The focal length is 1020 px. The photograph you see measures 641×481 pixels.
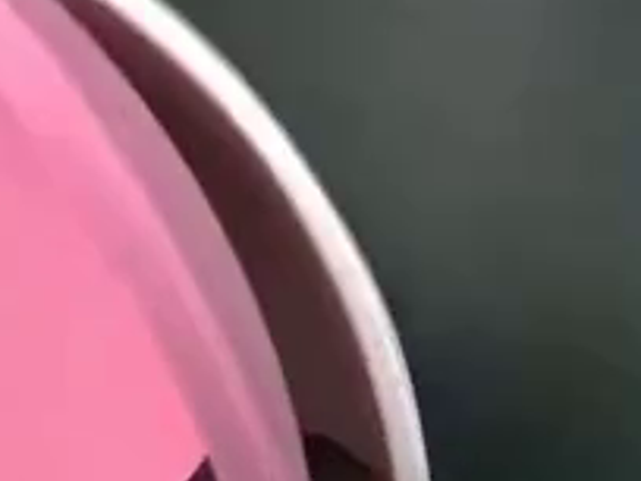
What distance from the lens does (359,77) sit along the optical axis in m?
0.207

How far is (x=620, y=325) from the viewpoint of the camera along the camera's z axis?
0.636 feet

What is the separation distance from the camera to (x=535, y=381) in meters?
0.194

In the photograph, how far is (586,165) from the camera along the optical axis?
0.653 ft

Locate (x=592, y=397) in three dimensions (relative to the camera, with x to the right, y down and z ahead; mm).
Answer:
(48, 29, 193)

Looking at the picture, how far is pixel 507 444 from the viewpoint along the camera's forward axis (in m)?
0.193

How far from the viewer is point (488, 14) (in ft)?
0.673

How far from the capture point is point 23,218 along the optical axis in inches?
4.07

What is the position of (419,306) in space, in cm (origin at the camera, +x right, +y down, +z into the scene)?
(1.8, 1.3, 19.9)

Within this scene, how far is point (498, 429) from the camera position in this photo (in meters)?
0.194

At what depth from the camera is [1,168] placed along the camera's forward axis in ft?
0.333

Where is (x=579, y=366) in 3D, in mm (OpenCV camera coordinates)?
(46, 23, 194)
